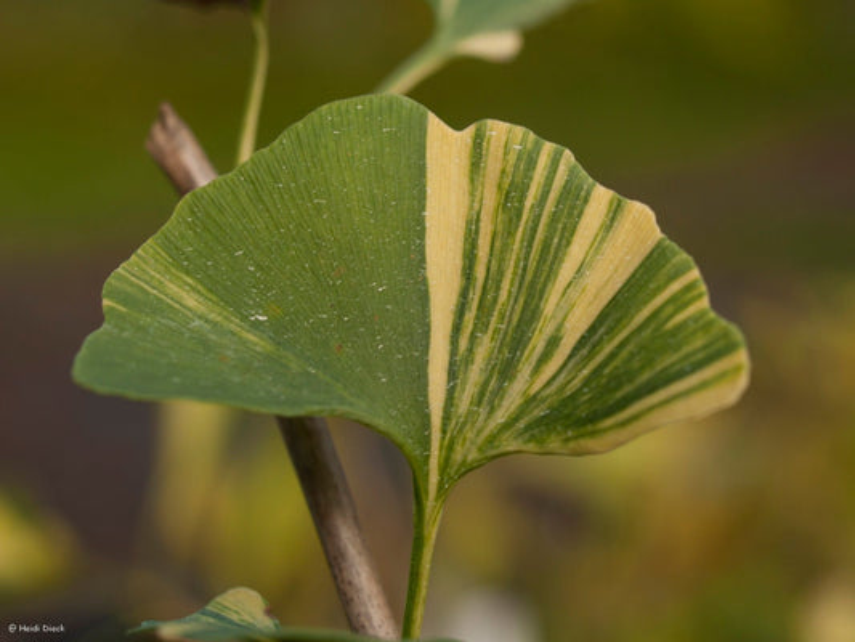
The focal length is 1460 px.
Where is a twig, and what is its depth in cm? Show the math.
Pixel: (295, 430)
Opposite edges: (161, 108), (387, 637)
Size in the image = sqrt((387 - 161)**2 + (637 - 108)**2) = 575 px
Real size ~ 5.7 cm
Distance = focal length * real size / size in the image = 1460 * 5.7 / 575 = 14.5 cm
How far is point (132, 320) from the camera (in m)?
0.116
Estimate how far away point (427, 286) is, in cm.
12.5
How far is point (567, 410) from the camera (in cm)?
12.1
